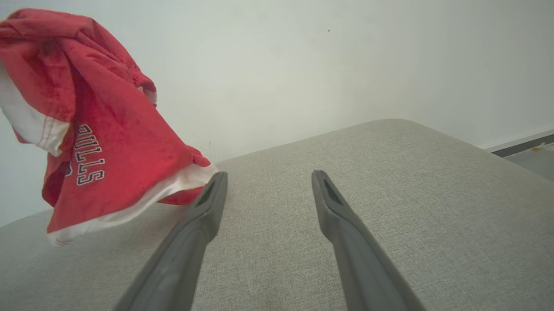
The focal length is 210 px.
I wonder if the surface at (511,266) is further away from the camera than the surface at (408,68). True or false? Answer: False
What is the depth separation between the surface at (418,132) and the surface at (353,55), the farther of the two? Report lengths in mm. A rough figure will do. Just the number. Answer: 157
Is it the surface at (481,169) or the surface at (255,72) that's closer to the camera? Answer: surface at (481,169)
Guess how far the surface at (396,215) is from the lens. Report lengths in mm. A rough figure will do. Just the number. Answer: 226
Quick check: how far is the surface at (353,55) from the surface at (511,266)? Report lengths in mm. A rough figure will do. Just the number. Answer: 546
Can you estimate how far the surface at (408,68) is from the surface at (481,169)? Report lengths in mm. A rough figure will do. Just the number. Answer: 430
